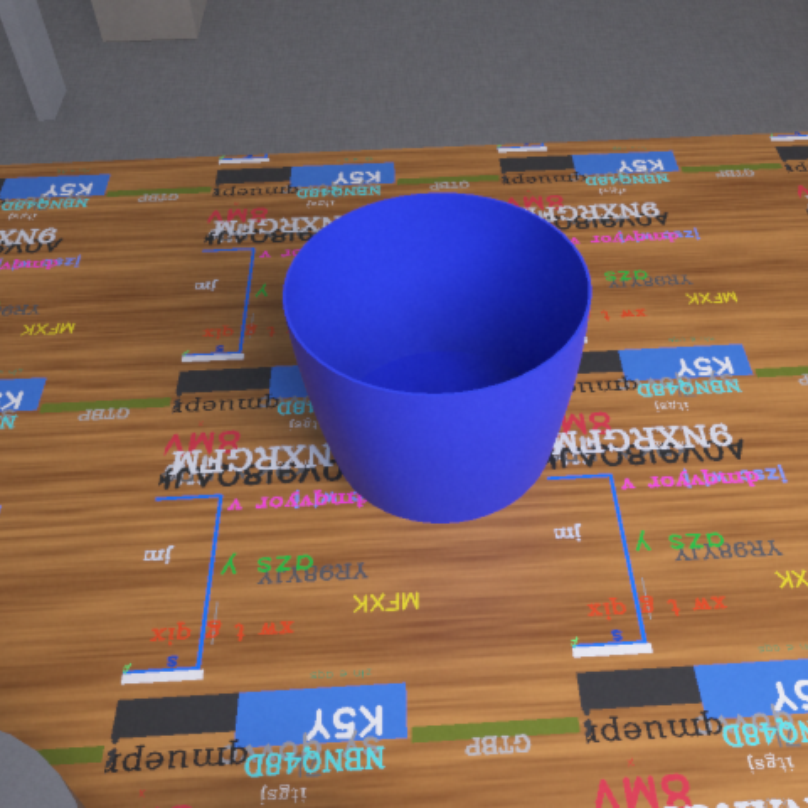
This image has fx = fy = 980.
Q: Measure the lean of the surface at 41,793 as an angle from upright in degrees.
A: 90°.
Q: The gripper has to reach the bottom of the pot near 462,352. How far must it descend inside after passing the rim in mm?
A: 75 mm.
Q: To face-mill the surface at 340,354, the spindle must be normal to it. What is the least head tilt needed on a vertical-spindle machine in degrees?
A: 81°.
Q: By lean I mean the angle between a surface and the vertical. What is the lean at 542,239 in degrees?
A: 2°.
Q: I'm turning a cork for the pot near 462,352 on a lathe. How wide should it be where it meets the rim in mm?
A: 103 mm.
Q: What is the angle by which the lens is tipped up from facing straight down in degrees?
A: 43°.
